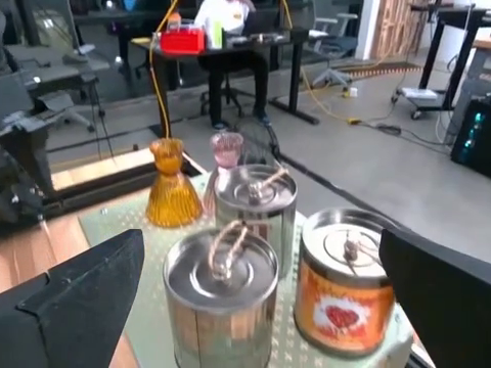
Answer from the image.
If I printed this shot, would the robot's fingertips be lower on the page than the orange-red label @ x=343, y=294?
no
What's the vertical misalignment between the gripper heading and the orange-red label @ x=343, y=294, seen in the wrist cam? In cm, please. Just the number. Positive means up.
-9
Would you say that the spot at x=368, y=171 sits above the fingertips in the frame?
yes
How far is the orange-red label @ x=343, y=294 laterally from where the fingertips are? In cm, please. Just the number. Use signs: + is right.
6
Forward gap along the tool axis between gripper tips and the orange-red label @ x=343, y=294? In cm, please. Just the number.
8
